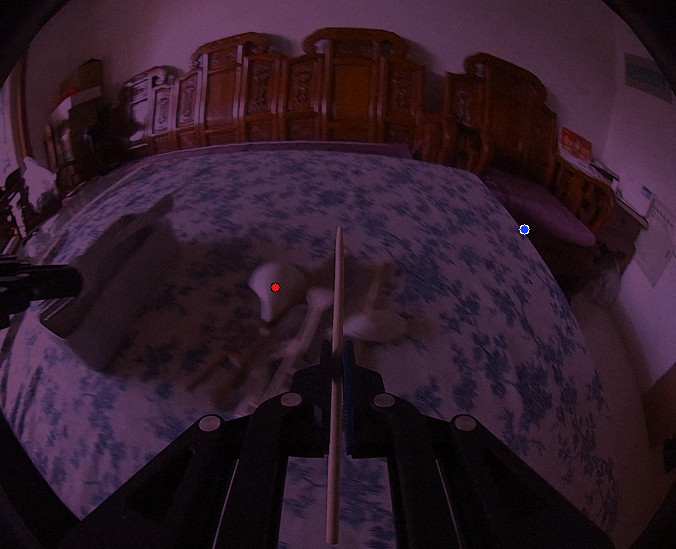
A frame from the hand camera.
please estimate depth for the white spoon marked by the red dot Approx. 23.2 centimetres
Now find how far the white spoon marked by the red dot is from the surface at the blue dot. Approx. 83.6 centimetres
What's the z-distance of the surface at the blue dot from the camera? Approx. 68.5 centimetres
